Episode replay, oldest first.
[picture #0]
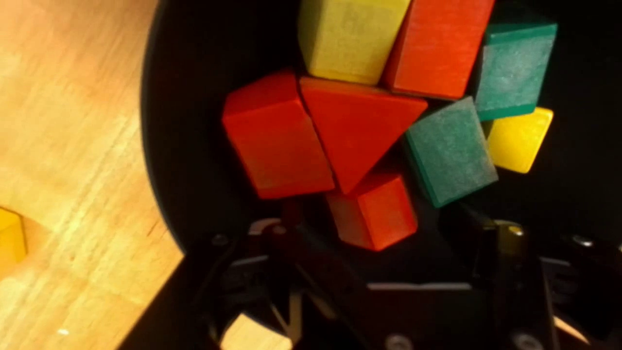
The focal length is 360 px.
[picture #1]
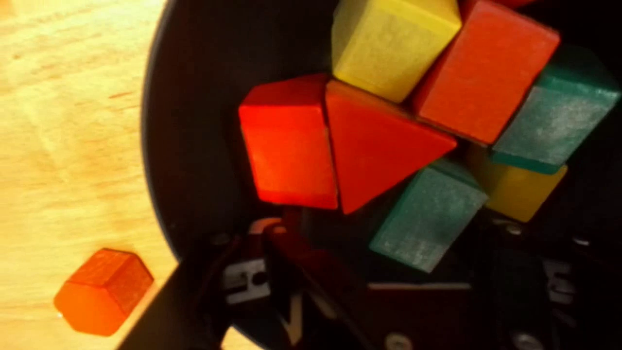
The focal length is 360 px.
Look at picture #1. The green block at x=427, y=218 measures twenty-seven millimetres across.
